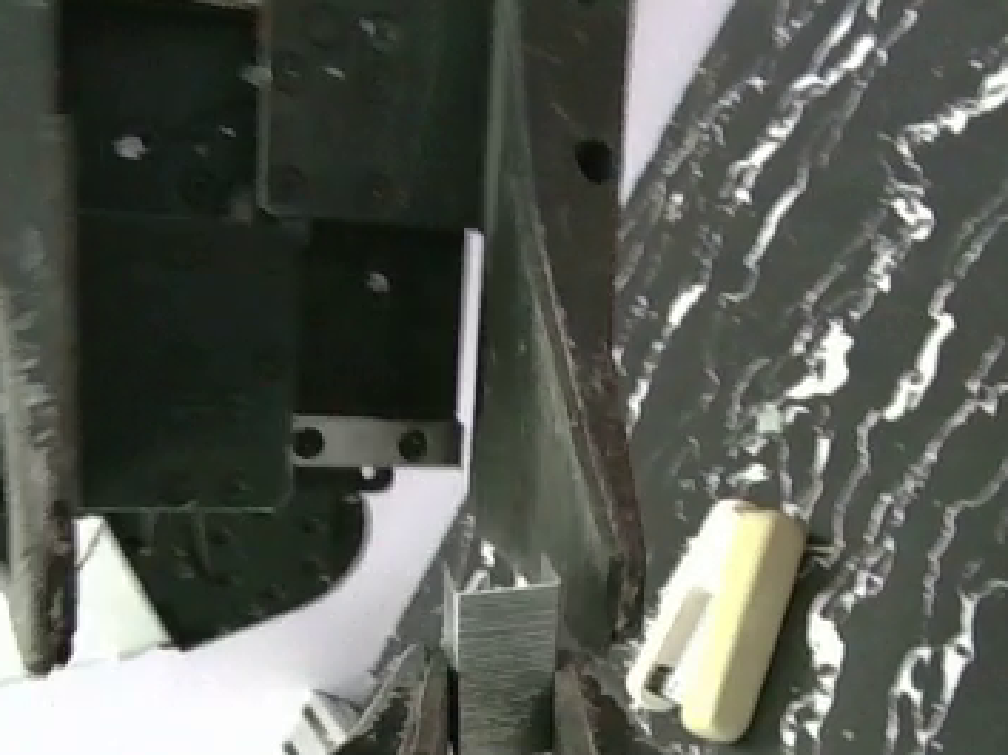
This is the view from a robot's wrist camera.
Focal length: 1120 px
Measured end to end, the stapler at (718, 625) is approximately 4 inches.
